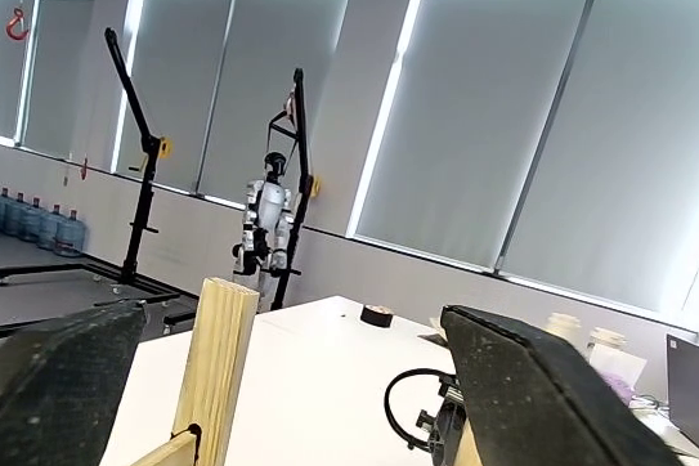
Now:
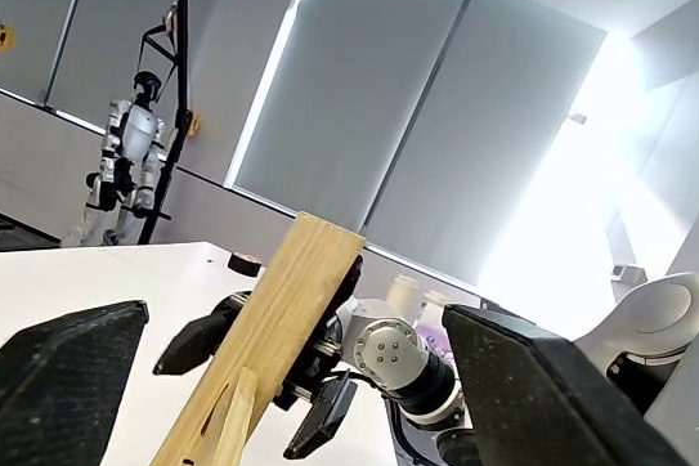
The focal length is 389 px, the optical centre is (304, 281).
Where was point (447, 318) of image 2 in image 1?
on the gripper
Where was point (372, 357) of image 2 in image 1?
hidden
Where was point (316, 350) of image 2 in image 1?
hidden
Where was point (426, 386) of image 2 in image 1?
hidden
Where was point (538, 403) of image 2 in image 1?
on the gripper
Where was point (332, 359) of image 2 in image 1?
hidden
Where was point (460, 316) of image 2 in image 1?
on the gripper
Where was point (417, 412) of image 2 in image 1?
out of view
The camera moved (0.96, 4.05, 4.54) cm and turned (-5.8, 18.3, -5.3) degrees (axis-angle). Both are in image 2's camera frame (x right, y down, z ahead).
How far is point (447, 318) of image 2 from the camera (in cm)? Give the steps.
In image 1: it moves with the camera, so can't triangulate
Estimated depth ≈ 9.6 cm
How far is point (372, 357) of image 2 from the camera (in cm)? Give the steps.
In image 1: hidden, so can't triangulate
Estimated depth ≈ 32.8 cm
